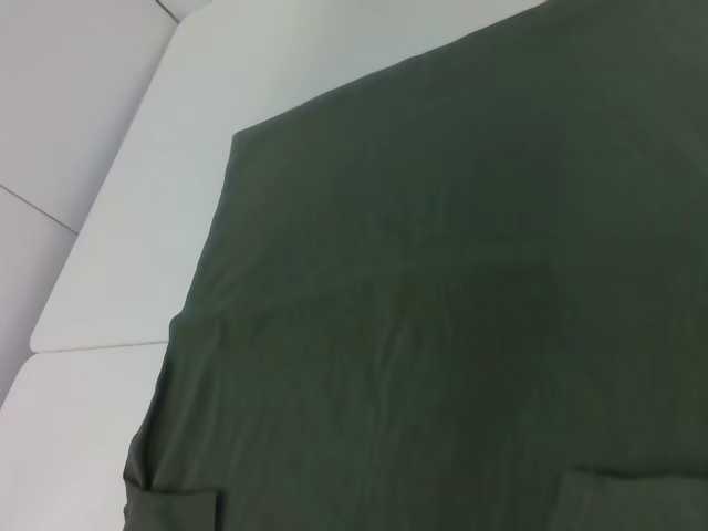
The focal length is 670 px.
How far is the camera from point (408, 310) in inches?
19.61

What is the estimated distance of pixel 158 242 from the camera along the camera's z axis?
778 millimetres

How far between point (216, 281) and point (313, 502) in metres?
0.277

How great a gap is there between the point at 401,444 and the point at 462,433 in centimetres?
4.6

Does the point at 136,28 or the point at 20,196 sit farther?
the point at 136,28

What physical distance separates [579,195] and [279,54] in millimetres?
506

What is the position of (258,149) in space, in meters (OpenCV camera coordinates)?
(-0.115, -0.133, 0.752)

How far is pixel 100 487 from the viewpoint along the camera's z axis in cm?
61.0

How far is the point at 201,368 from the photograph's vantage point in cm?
60.6

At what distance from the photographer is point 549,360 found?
411mm

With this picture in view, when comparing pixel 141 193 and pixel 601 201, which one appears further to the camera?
pixel 141 193

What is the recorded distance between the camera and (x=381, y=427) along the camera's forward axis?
45.9cm

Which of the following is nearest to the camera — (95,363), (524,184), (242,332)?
(524,184)

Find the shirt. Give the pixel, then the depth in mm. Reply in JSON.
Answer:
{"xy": [443, 288], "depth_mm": 490}

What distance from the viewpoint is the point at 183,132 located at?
893 millimetres

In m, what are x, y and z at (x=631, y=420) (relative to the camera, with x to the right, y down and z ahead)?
(0.146, 0.083, 0.365)

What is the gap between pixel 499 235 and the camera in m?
0.484

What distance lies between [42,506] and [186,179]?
387mm
